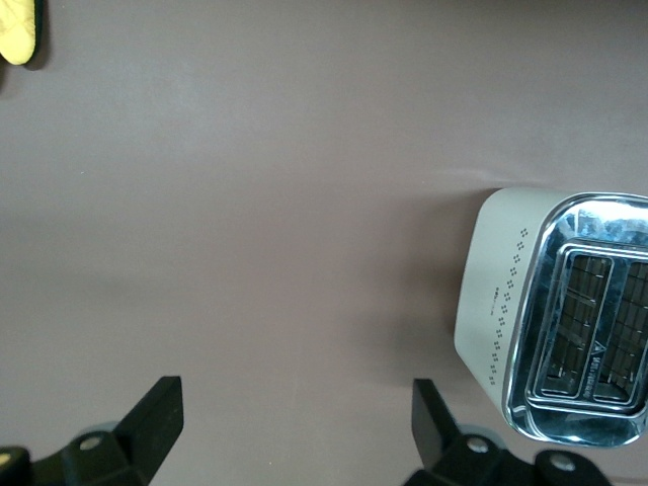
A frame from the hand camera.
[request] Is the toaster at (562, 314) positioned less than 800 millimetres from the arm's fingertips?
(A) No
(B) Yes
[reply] B
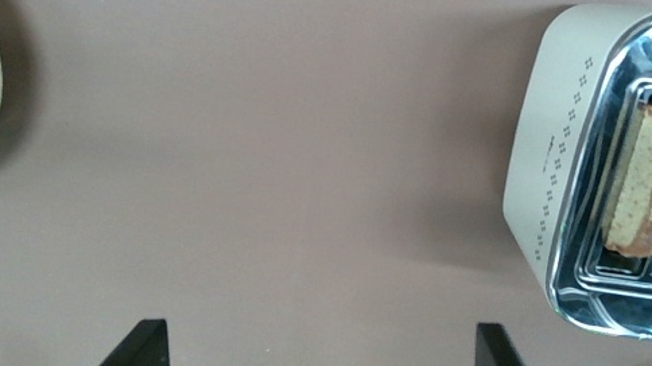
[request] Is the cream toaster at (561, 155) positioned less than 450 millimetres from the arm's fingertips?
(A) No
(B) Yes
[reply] B
